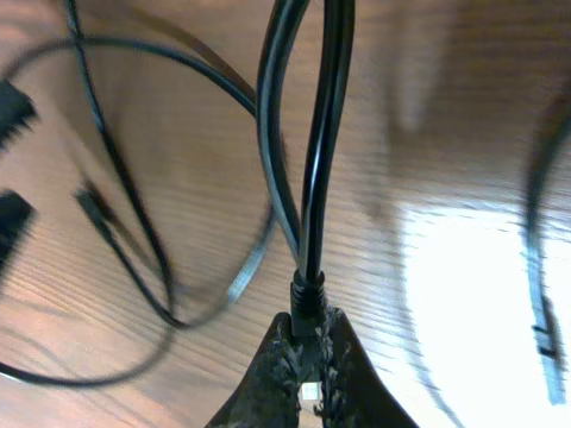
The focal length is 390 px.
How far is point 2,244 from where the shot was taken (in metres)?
0.170

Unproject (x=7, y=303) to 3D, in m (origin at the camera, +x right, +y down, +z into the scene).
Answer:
(-0.244, 0.079, 0.347)

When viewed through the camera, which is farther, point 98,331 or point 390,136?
point 98,331

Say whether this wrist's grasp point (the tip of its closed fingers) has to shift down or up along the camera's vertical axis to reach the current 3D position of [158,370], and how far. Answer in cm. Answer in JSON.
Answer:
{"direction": "down", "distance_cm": 6.5}

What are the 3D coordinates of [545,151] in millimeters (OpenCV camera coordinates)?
(71, -17, 102)

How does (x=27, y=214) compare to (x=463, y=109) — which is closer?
(x=463, y=109)

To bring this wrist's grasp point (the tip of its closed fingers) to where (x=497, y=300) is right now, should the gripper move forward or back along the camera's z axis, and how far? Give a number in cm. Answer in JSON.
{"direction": "forward", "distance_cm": 2.7}

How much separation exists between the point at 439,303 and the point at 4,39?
0.873 feet

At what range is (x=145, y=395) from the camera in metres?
0.269

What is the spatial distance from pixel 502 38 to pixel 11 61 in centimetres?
25.4

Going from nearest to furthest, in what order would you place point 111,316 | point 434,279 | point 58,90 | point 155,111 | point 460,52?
point 460,52 → point 434,279 → point 155,111 → point 58,90 → point 111,316

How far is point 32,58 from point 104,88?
6.0 centimetres

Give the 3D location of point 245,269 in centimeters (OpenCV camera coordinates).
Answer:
(-1.8, 2.5, 17.8)

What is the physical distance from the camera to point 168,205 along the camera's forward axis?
0.631 ft

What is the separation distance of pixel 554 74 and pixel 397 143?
0.148 ft

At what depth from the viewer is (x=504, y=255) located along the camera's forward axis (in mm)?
116

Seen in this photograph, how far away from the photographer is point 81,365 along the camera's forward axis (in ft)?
1.012

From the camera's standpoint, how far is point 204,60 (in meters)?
0.154

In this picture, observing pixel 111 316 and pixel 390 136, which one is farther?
pixel 111 316

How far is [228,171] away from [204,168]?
0.014 metres

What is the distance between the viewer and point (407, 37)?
4.41 inches

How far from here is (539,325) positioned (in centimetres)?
11.7

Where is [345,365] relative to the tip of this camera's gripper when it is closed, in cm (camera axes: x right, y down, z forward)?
(0.7, -0.8, -2.8)

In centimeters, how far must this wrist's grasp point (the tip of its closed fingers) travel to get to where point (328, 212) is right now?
6.3

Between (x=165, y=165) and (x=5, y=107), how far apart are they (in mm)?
67

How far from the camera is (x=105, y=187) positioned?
215 millimetres

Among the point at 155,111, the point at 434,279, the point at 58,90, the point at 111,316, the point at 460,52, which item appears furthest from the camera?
the point at 111,316
